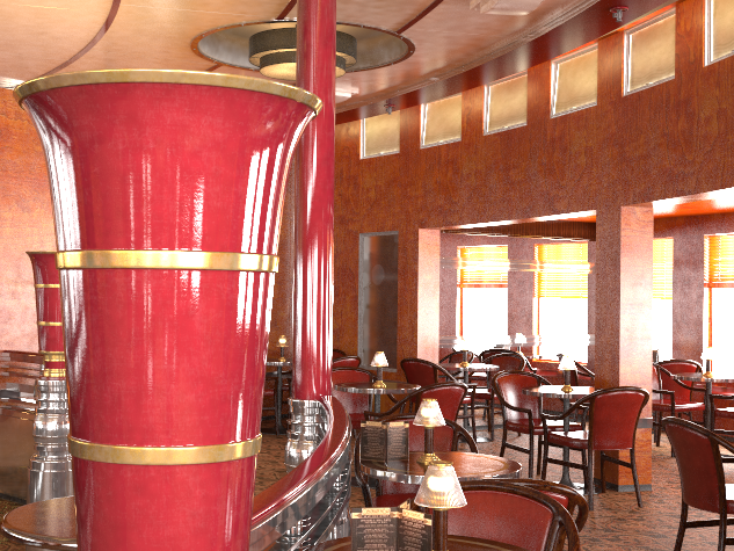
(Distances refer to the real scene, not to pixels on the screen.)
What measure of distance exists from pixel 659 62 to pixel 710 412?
11.5 ft

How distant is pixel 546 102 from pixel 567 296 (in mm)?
3560

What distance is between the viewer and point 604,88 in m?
7.77

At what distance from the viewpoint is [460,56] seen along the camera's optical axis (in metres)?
7.85

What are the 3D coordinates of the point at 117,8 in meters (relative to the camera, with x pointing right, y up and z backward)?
(-1.59, 1.71, -6.51)

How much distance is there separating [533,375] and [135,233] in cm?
724

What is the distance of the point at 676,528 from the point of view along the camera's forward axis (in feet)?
20.8

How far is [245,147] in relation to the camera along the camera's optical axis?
119 cm

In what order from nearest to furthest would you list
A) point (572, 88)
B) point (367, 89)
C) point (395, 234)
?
point (572, 88), point (367, 89), point (395, 234)

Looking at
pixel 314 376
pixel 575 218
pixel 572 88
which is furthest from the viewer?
pixel 575 218

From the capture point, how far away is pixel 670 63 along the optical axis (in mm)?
7037

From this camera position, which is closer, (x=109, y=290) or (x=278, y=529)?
(x=109, y=290)

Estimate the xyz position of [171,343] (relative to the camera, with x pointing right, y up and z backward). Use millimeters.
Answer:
(-226, -79, -1175)

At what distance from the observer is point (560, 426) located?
765 cm

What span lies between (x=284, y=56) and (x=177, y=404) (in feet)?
21.0

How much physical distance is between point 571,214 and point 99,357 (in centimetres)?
734

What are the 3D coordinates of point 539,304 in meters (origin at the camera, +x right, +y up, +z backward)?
(1.88, -0.32, -11.33)

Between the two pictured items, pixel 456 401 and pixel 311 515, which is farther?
pixel 456 401

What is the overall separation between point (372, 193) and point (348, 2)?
14.7ft

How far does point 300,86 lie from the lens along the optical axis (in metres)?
5.25

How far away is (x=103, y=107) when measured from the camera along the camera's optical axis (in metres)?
1.14

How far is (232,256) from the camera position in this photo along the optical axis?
1199mm

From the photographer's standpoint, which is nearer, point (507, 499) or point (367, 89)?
point (507, 499)
